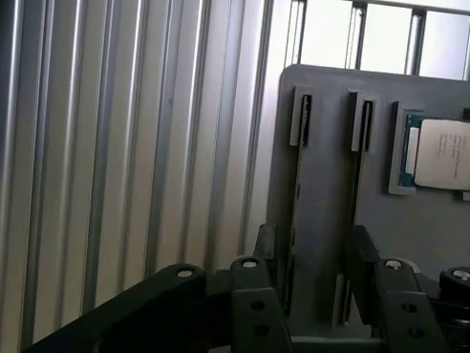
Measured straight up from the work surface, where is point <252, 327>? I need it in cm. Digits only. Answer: 17.7
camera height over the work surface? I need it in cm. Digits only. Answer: 25.1
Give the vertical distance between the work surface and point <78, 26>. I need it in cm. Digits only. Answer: 0.0
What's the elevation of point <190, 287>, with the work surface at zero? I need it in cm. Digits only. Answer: 15.7
